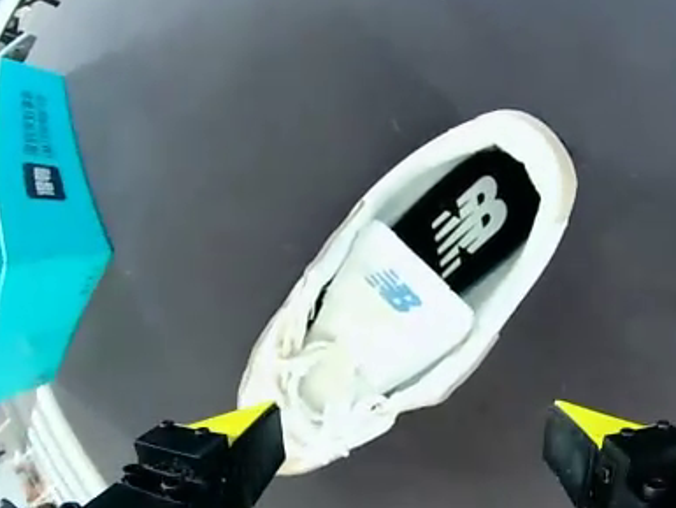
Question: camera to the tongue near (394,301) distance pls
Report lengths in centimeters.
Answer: 16.2 cm

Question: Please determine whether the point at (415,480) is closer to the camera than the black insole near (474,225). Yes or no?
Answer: no

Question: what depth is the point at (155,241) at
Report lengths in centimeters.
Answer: 33.5 cm

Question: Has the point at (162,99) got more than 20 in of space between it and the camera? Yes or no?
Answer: no

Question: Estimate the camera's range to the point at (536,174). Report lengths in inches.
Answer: 5.3 in

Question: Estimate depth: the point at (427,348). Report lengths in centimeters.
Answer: 15.6 cm

